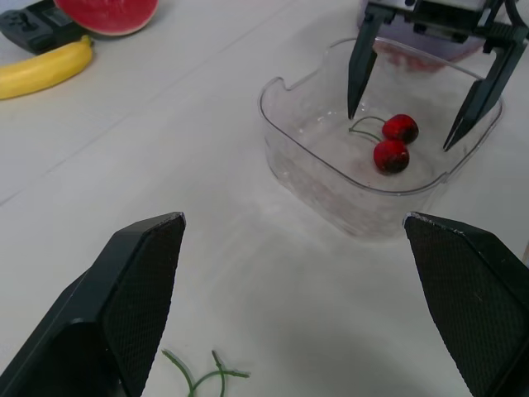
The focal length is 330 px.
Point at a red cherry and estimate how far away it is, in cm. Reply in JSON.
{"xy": [401, 127], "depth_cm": 29.5}
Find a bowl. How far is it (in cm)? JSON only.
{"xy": [312, 112], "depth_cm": 33.3}
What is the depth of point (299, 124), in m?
0.325
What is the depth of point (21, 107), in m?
0.375
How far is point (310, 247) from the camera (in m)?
0.252
